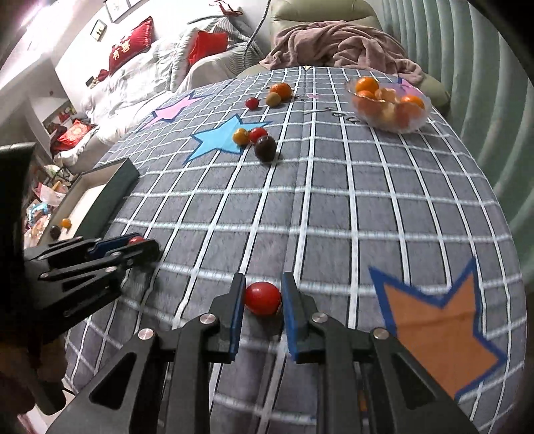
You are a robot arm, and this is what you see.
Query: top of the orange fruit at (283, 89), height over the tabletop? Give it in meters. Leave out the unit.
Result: 0.029
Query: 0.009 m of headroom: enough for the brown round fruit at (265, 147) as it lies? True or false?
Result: false
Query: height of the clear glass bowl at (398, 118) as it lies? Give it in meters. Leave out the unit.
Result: 0.043
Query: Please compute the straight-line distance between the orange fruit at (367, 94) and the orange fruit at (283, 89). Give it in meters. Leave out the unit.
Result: 0.155
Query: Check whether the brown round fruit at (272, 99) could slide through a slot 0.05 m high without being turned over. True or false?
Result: true
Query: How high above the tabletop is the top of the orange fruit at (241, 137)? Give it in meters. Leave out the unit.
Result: 0.017
